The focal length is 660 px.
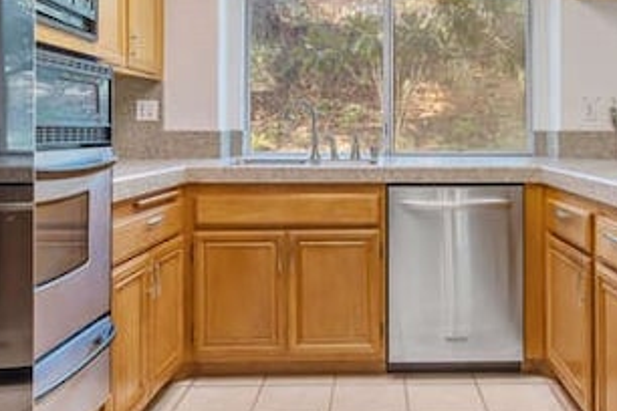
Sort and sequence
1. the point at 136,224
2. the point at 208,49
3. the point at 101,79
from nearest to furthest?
the point at 101,79 → the point at 136,224 → the point at 208,49

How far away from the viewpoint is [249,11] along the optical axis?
347 centimetres

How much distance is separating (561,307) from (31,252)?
6.18 ft

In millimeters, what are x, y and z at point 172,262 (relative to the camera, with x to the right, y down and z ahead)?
(-503, 205, 2618)

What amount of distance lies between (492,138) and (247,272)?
1.50m

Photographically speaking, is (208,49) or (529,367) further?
(208,49)

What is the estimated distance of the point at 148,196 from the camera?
7.68 ft

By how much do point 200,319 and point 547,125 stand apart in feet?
6.26

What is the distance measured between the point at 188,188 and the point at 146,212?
0.43 m

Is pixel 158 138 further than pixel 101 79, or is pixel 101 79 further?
pixel 158 138

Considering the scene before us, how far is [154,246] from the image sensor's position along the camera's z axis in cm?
243

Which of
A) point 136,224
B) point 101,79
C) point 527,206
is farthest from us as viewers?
point 527,206

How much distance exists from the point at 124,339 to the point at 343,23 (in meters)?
1.99

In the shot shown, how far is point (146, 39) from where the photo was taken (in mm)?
3049

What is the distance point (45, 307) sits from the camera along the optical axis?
157 cm

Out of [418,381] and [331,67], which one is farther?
[331,67]

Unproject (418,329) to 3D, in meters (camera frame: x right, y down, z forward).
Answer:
(0.46, 0.50, 2.76)

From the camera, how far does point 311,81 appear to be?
3.46 metres

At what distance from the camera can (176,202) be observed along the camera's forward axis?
2.64m

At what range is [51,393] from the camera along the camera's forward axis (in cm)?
163

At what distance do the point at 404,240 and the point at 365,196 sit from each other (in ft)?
0.79

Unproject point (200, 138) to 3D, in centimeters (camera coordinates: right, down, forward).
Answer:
(-52, -34, 331)

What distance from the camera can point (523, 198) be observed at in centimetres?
264
